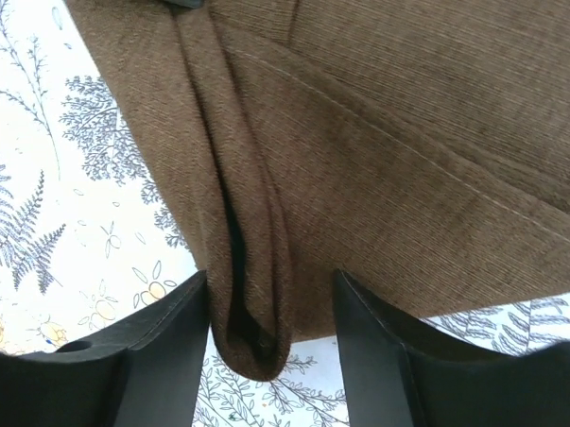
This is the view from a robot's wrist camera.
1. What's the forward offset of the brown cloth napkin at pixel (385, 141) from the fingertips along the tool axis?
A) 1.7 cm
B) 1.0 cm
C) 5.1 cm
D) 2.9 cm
D
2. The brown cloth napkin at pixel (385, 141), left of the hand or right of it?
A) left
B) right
B
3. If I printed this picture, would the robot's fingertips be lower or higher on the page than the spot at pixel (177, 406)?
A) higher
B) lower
A
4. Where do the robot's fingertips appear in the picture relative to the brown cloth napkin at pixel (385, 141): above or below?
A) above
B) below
B
